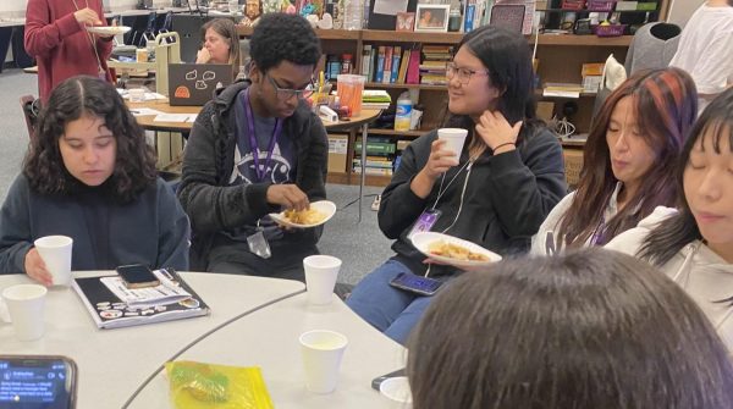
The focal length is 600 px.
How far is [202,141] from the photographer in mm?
2004

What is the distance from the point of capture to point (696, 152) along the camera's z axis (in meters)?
1.11

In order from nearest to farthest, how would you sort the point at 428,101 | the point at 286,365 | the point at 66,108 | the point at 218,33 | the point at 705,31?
the point at 286,365, the point at 66,108, the point at 705,31, the point at 218,33, the point at 428,101

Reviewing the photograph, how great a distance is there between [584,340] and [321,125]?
1815mm

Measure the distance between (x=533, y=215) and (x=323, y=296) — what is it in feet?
2.70

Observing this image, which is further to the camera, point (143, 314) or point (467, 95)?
point (467, 95)

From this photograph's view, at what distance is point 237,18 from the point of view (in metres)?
7.12

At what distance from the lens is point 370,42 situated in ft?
15.2

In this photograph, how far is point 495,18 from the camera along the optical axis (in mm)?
4367

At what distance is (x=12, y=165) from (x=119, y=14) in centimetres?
633

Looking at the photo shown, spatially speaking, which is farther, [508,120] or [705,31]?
[705,31]

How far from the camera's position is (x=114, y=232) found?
1.67 metres

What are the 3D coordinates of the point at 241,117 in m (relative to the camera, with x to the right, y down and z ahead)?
(-0.43, -0.30, 2.04)

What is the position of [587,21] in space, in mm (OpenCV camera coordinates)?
(1633, -1357, 4422)

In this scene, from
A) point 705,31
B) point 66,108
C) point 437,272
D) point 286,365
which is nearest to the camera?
point 286,365

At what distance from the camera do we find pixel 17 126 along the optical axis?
5809mm

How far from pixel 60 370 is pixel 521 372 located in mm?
796

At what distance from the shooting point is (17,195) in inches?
62.9

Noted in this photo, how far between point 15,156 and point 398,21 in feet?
10.8

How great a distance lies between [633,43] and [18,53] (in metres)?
8.92

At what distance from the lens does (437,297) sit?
511 millimetres

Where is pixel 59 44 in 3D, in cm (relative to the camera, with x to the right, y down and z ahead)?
(-177, -92, 344)

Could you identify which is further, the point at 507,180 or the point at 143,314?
the point at 507,180
